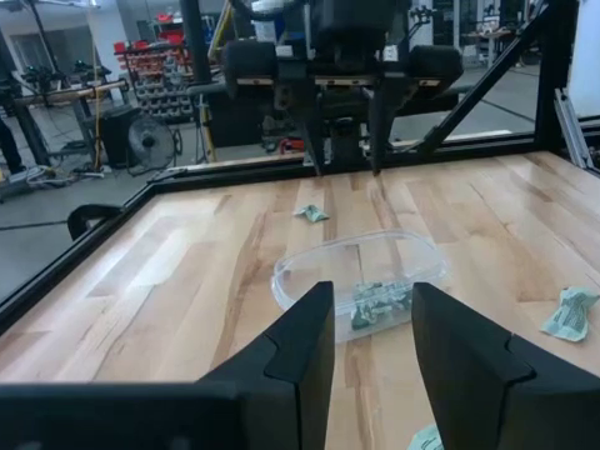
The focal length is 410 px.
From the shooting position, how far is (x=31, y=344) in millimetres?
399

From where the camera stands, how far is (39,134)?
11.786 feet

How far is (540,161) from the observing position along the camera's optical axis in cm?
63.1

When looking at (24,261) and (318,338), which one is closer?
(318,338)

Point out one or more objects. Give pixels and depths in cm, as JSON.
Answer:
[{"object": "cup", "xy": [359, 281], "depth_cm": 40.8}]

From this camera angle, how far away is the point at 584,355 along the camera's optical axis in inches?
11.08

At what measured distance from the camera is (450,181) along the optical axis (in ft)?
1.99

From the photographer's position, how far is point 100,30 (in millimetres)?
3555

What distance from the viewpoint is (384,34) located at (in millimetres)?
275

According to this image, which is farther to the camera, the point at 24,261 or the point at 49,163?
the point at 49,163

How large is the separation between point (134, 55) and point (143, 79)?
183 millimetres

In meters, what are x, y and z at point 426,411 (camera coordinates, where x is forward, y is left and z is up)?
(0.267, -0.087, -0.128)

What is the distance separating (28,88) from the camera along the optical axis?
11.408 ft

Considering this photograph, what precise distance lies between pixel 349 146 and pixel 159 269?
38.9cm

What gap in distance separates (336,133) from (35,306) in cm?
49.8

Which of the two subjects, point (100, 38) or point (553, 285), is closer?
point (553, 285)

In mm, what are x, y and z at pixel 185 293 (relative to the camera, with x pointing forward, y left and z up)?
(435, 118, -71)
